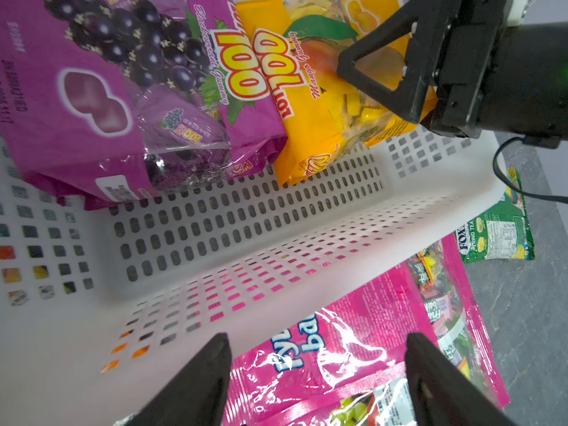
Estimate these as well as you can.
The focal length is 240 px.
### Along the approach vector, what's the offset from the TCP to the magenta bag seen at (123, 121) in cm? No need to be exact. Number only.
8

### Along the gripper's pointing direction, how far is the fingertip plane from the basket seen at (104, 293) in cm? No need to be exact. Number only.
5

### How far should you strafe to line up with the magenta bag seen at (123, 121) in cm? No need to be exact.
left: 11

### Find the gripper-frame vertical offset from the pointing axis to the magenta bag seen at (123, 121). (Unit: cm) No need to be exact.
up: 7

### Operator question: is the basket to the gripper's left in this view?
Yes.

